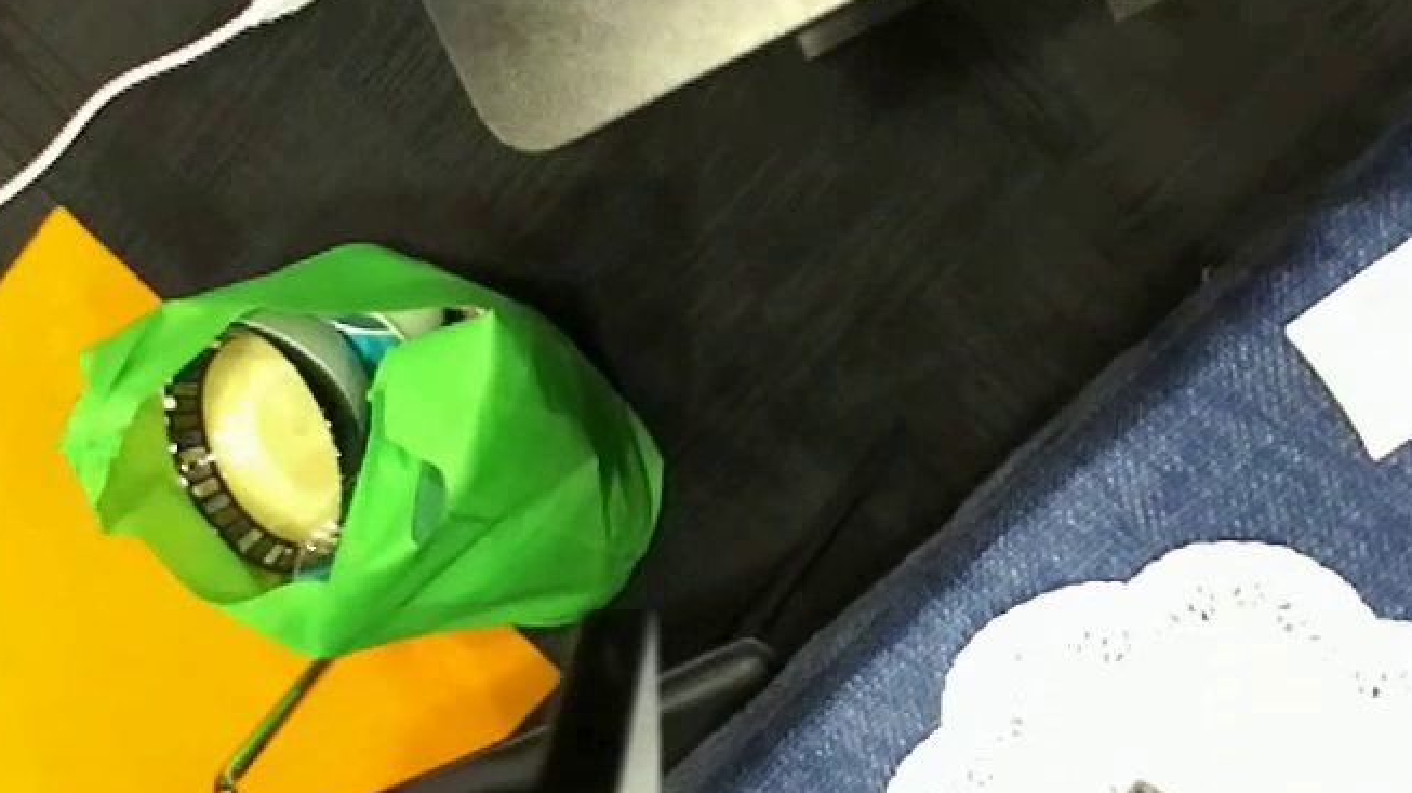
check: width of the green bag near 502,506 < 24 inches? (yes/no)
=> yes
